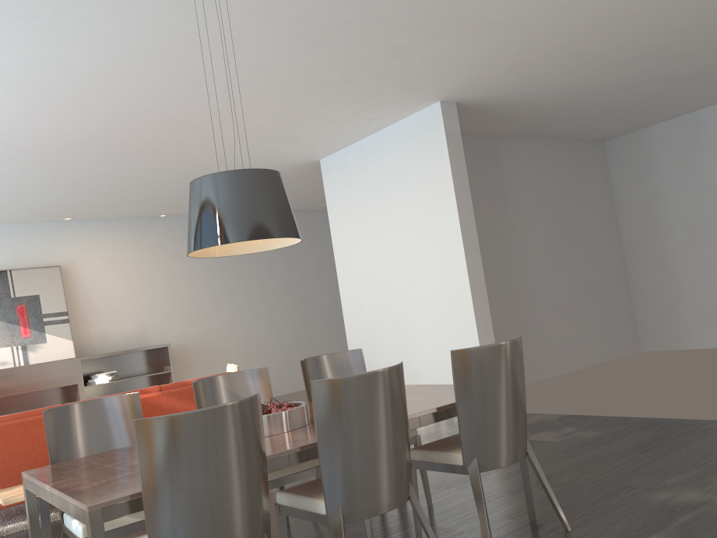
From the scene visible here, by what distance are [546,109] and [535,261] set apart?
80.9 inches

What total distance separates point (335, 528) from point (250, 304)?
9.12m

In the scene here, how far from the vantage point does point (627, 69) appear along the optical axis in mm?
6702

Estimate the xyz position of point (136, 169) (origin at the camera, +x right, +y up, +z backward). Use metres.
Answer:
(-2.47, 1.11, -7.75)

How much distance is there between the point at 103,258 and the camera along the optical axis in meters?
10.4

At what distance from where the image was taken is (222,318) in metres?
11.3

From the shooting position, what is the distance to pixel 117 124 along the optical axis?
6.11 meters

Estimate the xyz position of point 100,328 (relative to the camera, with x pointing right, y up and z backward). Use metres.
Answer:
(-3.79, -0.87, -10.23)

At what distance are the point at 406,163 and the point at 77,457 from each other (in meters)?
4.74

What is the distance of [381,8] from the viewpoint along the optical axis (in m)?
4.52

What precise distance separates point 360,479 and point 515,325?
611cm

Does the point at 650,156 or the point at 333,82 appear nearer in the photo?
the point at 333,82

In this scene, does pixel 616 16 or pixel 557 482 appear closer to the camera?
pixel 557 482

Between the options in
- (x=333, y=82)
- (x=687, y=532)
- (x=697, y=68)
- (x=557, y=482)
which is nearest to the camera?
(x=687, y=532)

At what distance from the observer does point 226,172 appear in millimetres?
3222

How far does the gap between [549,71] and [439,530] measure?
14.6 feet

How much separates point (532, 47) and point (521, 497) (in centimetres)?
362

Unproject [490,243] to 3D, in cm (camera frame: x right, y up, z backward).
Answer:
(163, 32, -848)

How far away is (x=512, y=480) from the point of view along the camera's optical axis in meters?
4.36

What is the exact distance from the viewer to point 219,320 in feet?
37.1

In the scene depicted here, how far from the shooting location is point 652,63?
662 cm

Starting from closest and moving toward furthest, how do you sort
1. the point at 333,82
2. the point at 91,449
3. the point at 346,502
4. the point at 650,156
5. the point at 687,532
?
the point at 346,502, the point at 687,532, the point at 91,449, the point at 333,82, the point at 650,156

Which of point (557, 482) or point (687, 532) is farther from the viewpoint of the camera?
point (557, 482)
